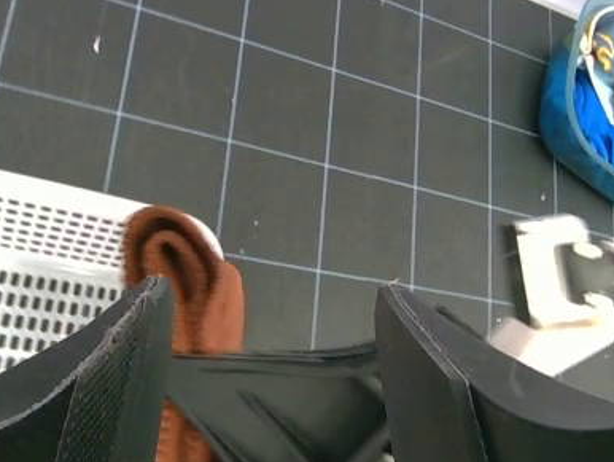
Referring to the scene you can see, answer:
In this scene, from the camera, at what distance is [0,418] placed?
0.068m

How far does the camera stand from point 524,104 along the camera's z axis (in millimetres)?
780

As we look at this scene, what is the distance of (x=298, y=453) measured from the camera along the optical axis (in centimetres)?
23.3

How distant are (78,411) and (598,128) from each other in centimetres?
78.1

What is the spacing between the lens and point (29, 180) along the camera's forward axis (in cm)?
39.5

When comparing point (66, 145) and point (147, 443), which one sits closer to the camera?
point (147, 443)

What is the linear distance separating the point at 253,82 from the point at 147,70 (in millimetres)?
105

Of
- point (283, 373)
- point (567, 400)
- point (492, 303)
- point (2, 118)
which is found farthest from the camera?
point (492, 303)

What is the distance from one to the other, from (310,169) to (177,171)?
136mm

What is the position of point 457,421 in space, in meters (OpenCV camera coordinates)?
(0.020, 0.025, 0.084)

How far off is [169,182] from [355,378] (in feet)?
1.188

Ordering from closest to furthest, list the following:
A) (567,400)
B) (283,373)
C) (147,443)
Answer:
1. (567,400)
2. (147,443)
3. (283,373)

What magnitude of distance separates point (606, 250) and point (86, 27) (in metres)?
0.478

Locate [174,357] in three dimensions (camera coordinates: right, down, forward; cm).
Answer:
(-5.3, 5.0, 24.8)

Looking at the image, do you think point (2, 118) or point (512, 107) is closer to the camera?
point (2, 118)

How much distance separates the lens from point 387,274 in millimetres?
639

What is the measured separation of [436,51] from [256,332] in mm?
395

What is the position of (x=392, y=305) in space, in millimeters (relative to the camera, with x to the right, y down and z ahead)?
(17, 15, 129)

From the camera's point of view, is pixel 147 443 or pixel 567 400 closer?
pixel 567 400

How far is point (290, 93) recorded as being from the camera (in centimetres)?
62.8

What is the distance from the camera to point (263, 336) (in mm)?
565

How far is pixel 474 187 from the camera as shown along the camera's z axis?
71.6 centimetres

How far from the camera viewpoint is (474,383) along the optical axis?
0.276 feet
